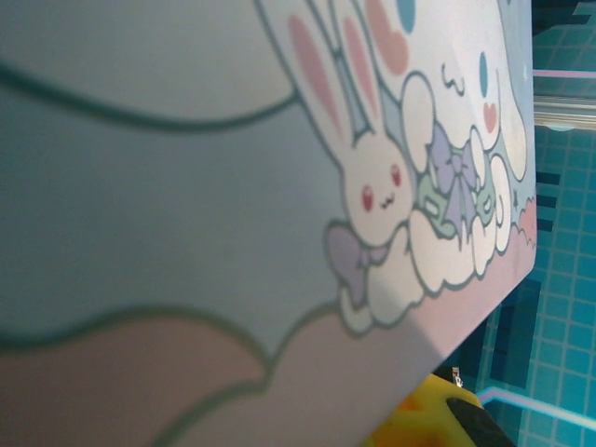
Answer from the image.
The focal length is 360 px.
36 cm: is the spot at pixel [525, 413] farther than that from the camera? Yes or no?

yes

